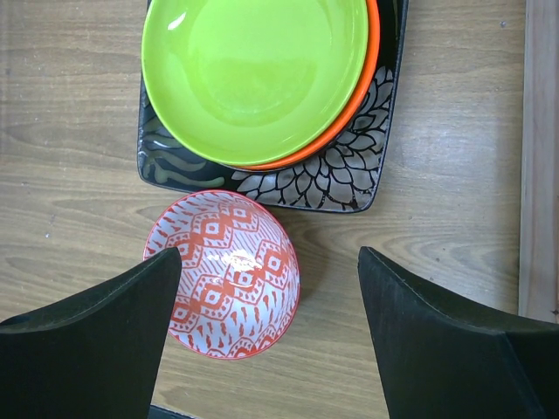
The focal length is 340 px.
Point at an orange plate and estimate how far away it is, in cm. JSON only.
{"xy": [371, 70], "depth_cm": 19.5}
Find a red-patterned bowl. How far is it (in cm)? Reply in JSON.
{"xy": [229, 276], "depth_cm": 28.2}
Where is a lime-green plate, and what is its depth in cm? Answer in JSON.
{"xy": [253, 70], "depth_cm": 22.5}
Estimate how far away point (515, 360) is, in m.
0.05
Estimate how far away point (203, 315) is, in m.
0.27
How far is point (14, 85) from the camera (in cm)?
33.8
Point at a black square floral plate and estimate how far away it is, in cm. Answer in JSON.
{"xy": [350, 170], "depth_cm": 24.1}
